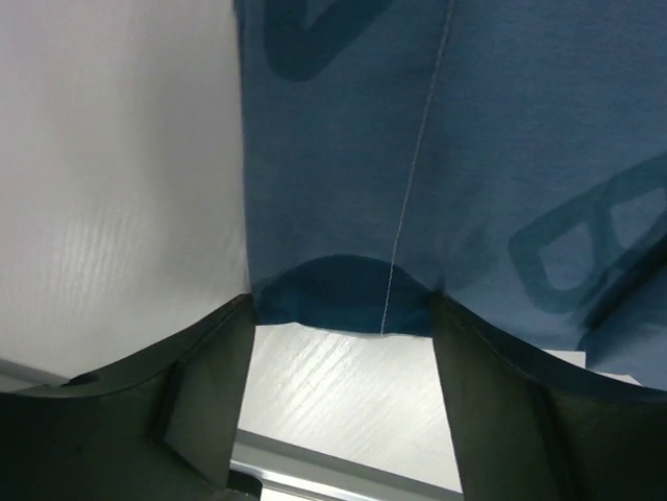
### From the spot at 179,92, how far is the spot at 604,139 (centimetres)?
~11.5 centimetres

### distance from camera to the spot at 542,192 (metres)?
~0.120 metres

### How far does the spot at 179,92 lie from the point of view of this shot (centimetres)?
~10.6 centimetres

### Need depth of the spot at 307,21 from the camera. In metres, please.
~0.095 metres

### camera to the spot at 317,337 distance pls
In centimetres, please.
~15.9 centimetres

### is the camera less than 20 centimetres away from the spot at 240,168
Yes

